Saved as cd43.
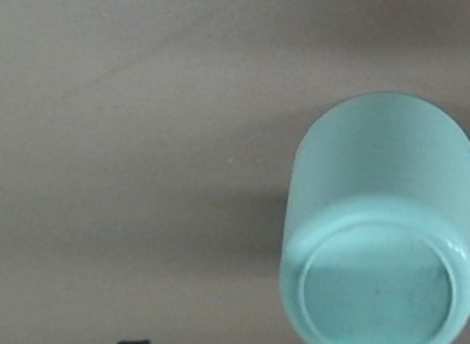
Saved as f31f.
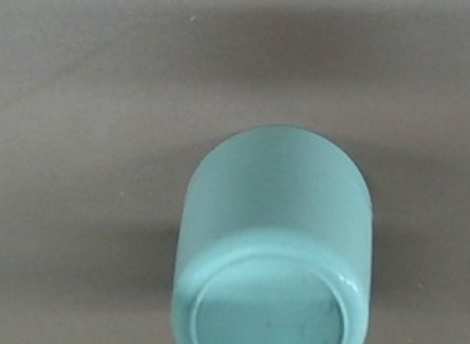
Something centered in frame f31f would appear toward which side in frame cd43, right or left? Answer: Right.
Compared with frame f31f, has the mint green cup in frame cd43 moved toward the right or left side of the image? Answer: Right.
